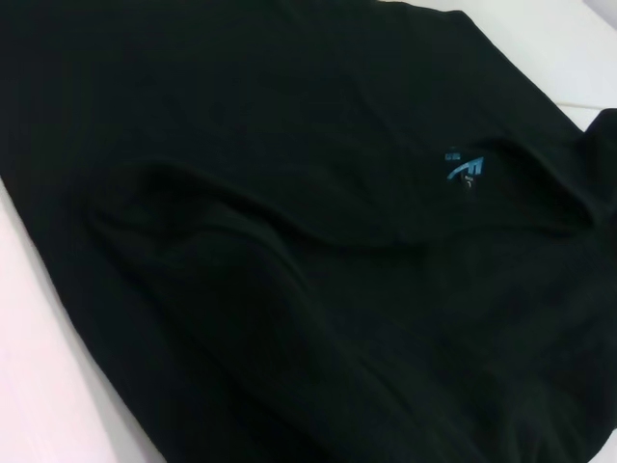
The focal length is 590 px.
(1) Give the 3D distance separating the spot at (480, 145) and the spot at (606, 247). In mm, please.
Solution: 118 mm
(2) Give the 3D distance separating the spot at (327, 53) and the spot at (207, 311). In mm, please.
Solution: 288 mm
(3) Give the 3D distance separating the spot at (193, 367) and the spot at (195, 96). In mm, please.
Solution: 180 mm
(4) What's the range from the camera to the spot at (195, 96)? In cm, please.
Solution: 34.9 cm
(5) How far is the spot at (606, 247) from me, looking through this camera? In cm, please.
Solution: 43.3 cm
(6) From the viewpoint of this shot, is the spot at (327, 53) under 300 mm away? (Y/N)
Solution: N
